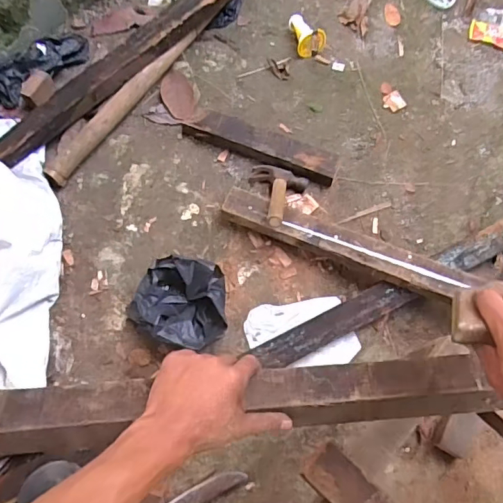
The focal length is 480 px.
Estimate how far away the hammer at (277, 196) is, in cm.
98.6
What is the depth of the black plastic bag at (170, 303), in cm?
92.6
